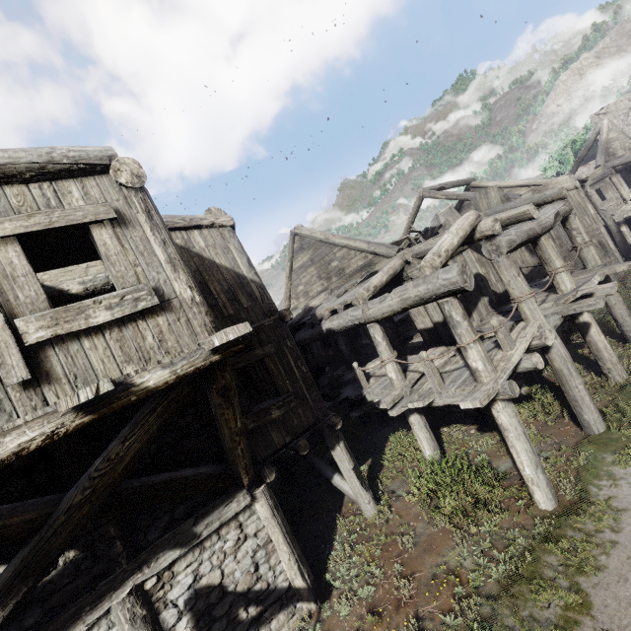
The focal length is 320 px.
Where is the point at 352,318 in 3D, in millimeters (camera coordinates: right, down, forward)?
(1029, 96, 8781)

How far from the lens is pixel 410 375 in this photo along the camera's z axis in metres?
8.36

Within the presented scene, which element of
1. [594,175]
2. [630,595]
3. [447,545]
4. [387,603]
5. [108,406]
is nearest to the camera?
[108,406]

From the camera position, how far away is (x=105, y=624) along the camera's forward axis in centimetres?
469

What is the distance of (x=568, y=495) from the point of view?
6.02 m

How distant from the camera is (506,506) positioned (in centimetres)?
641

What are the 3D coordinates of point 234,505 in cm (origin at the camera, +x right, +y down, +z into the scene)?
(-151, 353, 587)

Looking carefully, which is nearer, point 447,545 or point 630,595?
point 630,595

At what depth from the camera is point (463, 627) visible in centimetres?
483

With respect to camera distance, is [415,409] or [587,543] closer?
[587,543]

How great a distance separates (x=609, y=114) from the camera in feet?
109

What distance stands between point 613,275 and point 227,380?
63.5 feet

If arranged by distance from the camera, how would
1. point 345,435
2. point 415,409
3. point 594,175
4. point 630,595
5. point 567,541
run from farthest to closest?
point 594,175 > point 345,435 > point 415,409 > point 567,541 > point 630,595

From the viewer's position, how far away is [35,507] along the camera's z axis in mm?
3764

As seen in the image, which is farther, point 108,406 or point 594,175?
point 594,175

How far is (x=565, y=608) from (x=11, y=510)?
7.14m

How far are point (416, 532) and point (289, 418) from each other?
3.64 m

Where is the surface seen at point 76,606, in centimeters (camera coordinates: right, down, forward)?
(-343, 418, 452)

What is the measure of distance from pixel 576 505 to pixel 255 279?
764 centimetres

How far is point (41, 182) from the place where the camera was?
3.80 meters

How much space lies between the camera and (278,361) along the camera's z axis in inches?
289

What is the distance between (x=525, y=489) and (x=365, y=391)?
4156 mm

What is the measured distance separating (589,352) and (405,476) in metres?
7.56
